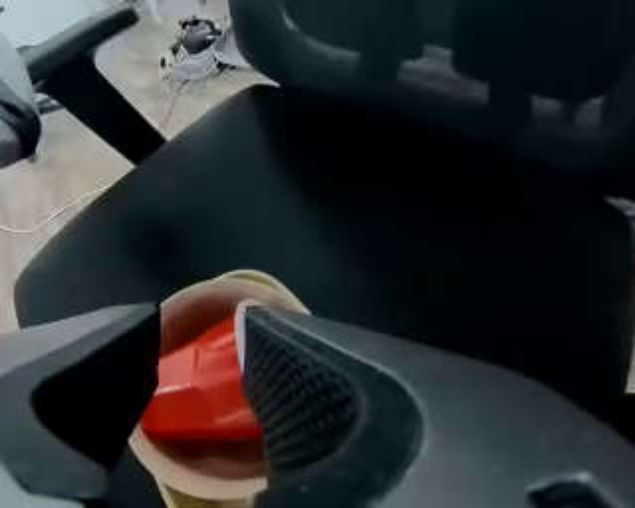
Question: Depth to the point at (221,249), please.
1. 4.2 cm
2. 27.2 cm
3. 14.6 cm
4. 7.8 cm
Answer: 2

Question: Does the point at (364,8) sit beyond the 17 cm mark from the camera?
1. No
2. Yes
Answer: 2

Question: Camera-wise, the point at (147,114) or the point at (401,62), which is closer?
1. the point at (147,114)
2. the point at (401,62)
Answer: 2

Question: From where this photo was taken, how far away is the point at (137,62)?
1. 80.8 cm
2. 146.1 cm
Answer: 2

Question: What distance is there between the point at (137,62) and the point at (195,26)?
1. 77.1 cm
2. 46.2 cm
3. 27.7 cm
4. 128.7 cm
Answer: 1

